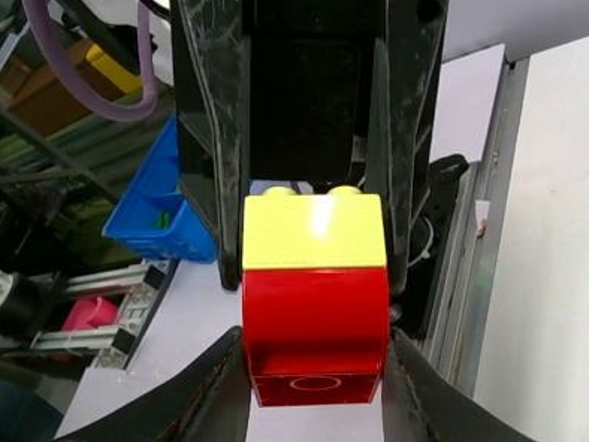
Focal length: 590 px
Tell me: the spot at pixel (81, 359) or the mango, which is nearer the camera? I can't find the mango in this picture.
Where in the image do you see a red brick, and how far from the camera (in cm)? (314, 338), 12.6 cm
